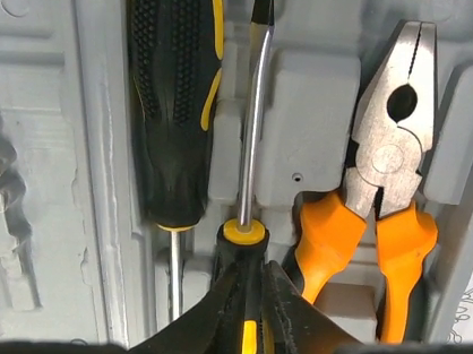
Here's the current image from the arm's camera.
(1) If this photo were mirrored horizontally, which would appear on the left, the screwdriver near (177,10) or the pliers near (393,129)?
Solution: the pliers
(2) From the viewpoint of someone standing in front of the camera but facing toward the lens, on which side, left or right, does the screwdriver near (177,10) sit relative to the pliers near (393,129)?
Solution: right
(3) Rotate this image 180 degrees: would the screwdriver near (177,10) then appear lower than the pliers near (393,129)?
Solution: yes
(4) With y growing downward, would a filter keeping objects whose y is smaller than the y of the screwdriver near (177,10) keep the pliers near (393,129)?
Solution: no
